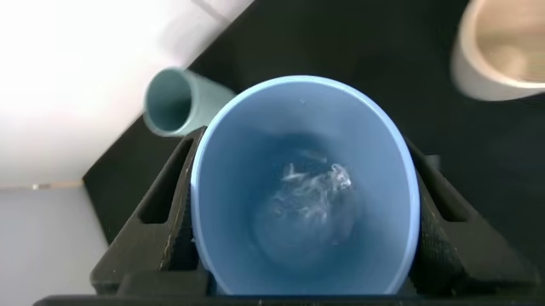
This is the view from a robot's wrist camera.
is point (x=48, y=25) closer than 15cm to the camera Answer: no
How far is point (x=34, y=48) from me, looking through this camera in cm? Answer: 28.9cm
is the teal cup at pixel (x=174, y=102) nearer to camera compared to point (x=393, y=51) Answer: no
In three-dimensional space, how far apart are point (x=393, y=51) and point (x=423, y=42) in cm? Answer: 2.8cm
